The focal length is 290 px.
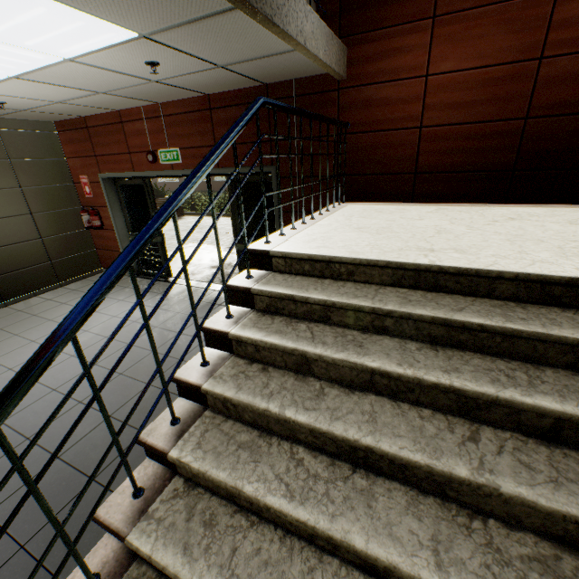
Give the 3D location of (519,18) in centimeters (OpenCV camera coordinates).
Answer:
(219, -257, 275)

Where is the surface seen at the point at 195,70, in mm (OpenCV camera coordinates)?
(-1028, -2408, 3178)

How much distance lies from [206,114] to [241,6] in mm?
3050

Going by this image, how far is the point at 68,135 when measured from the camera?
5934 mm

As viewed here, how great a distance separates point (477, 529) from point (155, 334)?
4.37 m

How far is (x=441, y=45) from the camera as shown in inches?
120

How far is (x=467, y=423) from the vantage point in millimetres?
1291

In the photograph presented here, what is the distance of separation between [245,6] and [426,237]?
6.27 ft

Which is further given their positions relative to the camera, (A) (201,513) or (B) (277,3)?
(B) (277,3)

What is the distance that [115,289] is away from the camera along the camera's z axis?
616 cm

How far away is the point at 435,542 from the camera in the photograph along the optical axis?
41.2 inches

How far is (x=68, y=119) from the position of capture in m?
5.77

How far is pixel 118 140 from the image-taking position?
17.8 ft

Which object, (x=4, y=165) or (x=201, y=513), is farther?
(x=4, y=165)

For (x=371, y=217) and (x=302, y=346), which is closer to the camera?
(x=302, y=346)

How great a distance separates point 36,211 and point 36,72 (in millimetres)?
3895

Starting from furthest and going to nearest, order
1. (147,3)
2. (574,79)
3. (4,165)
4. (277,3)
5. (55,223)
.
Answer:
(55,223)
(4,165)
(574,79)
(277,3)
(147,3)

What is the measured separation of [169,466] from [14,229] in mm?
6564

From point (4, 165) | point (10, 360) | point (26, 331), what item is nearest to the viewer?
point (10, 360)

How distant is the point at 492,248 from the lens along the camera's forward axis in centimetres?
188

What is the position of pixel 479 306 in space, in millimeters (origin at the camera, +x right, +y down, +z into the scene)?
(1011, 89, 1545)

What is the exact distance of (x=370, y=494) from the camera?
3.95 ft

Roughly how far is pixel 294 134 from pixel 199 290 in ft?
11.3
